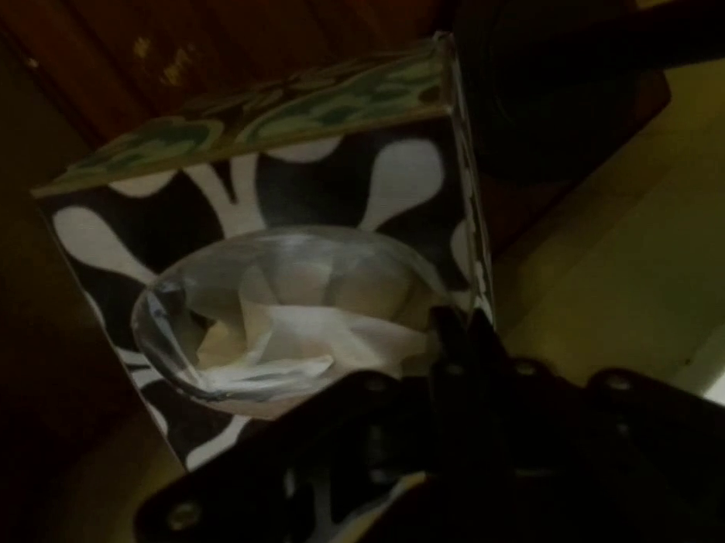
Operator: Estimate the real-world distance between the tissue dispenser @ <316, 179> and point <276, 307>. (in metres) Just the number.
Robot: 0.039
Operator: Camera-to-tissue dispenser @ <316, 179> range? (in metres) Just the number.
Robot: 0.145
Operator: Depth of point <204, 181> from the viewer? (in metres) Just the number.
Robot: 0.148
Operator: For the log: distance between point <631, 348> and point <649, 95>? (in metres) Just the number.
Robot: 0.233
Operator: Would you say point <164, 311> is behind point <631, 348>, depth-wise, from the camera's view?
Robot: No
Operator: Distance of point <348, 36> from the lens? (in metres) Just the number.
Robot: 0.354
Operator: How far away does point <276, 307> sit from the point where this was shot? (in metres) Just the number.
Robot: 0.160
